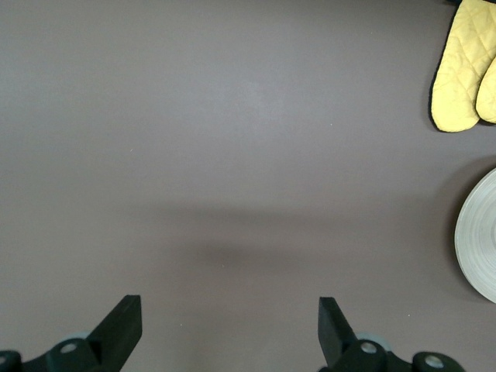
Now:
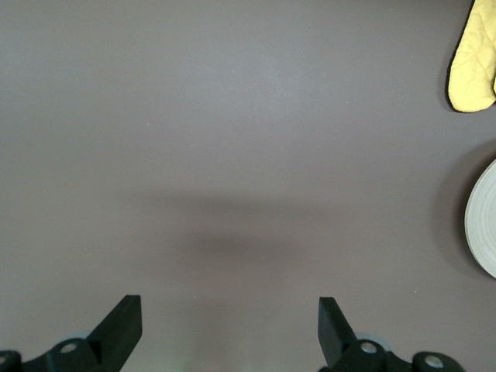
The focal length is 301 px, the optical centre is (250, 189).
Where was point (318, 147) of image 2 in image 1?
[304, 169]
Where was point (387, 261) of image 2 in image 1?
[377, 283]
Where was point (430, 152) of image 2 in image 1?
[417, 172]
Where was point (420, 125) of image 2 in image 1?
[405, 146]
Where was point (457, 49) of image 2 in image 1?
[438, 71]
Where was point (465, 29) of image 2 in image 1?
[444, 52]
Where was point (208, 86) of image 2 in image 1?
[191, 111]
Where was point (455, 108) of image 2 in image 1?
[439, 128]
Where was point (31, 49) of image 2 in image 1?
[14, 77]
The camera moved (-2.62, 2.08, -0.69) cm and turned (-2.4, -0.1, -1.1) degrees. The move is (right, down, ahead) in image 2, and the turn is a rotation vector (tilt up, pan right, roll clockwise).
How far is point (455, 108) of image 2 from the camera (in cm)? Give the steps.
Match in image 1: (439, 128)
Lens distortion: small
Corrected for the turn = (439, 128) rotated by (2.4, 0.1, 1.1) degrees = (443, 118)
Parallax in x = 443 - 455 = -12 px
Pixels from centre = 443 - 250 = 193 px
Depth = (focal length * move right - pixels from centre * move ahead) / parallax = (301 * (-2.62) - 193 * (-0.69)) / (-12) = (-788.62 - (-133.17)) / (-12) = -655.45 / (-12) = 54.6 cm
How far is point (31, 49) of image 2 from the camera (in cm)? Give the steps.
Match in image 1: (14, 77)
Lens distortion: small
Corrected for the turn = (14, 77) rotated by (2.4, 0.1, 1.1) degrees = (13, 58)
Parallax in x = 13 - 31 = -18 px
Pixels from centre = 13 - 250 = -237 px
Depth = (focal length * move right - pixels from centre * move ahead) / parallax = (301 * (-2.62) - (-237) * (-0.69)) / (-18) = (-788.62 - 163.53) / (-18) = -952.15 / (-18) = 52.9 cm
